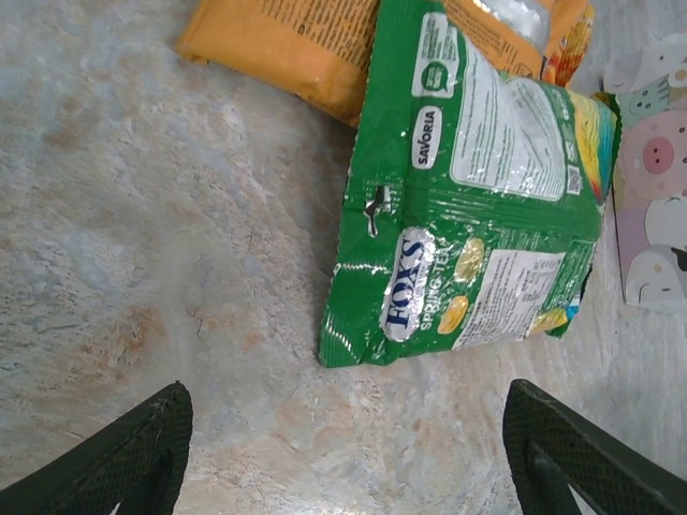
Which of these two is further from the camera: pixel (403, 47), pixel (658, 350)?
1) pixel (658, 350)
2) pixel (403, 47)
1
Measure pixel (161, 429) to pixel (658, 350), straight line.
1) 39.9 cm
2) 83.0 cm
1
Please tell me the depth of pixel (236, 480) as seen from the camera.
1) 13.0 cm
2) 6.0 cm
3) 28.1 cm
4) 2.8 cm
1
What distance is pixel (466, 280) from the camera at?
1) 16.4 cm
2) 25.4 cm
3) 10.6 cm
1
Compute the depth of pixel (406, 180) in camera coordinates.
1) 15.2 cm
2) 8.2 cm
3) 4.4 cm
1
how far away is pixel (564, 315) from the camera in this shot
1) 21.9 cm
2) 91.9 cm
3) 44.9 cm
1
Estimate how far from the lens pixel (161, 429) is.
1) 16.9 cm
2) 3.9 cm
3) 8.1 cm
4) 35.3 cm
3
